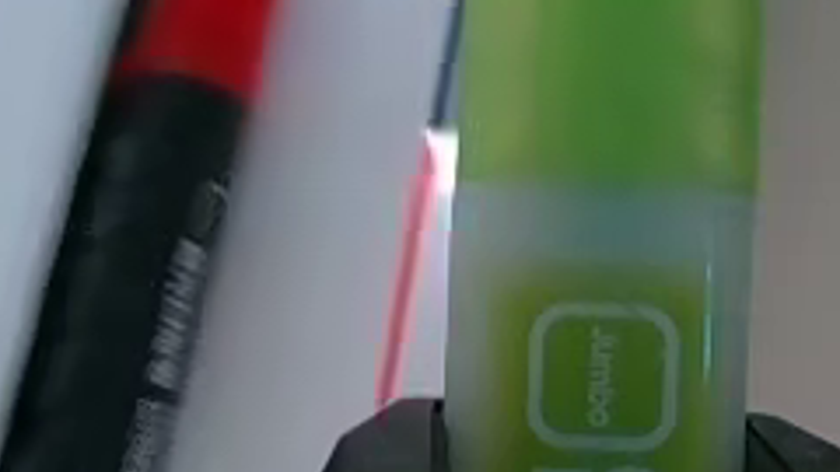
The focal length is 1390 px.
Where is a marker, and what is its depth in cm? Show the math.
Location: (110, 382)
Edge pixels: (42, 317), (191, 355)
Apparent size = √((191 − 42)² + (355 − 317)²) = 154 px
Real size ≈ 2.0 cm
Depth = focal length × real size ÷ apparent size = 1390 × 2.0 ÷ 154 = 18.1 cm
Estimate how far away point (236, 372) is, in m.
0.192
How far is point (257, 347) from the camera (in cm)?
19.3
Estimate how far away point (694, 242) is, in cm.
10.9
